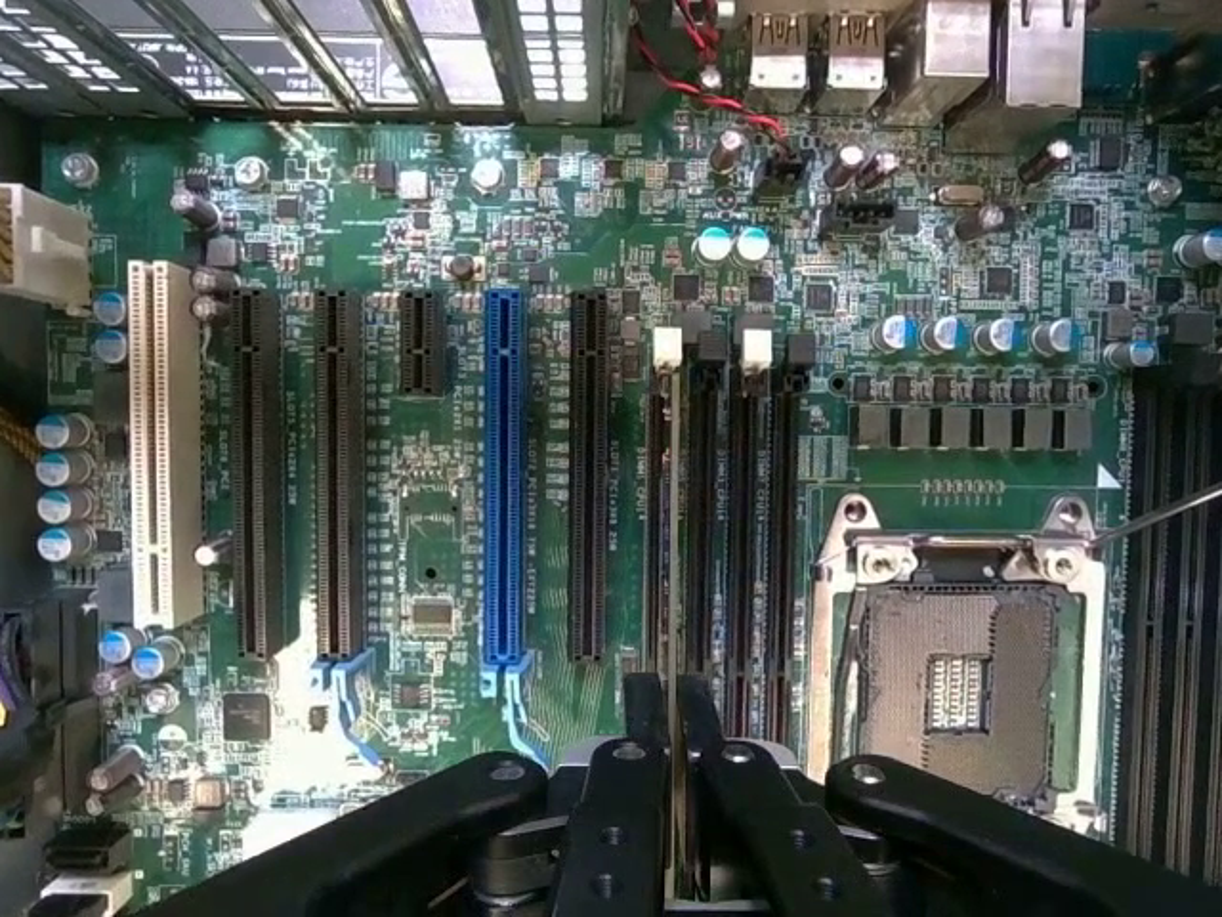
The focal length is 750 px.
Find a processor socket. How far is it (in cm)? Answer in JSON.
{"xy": [953, 669], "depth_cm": 19.3}
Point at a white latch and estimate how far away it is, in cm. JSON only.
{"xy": [665, 344], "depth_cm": 17.1}
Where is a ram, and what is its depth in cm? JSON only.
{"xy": [669, 575], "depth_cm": 18.8}
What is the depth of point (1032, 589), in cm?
19.1
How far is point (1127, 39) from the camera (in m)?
0.176
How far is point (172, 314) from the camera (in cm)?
17.4
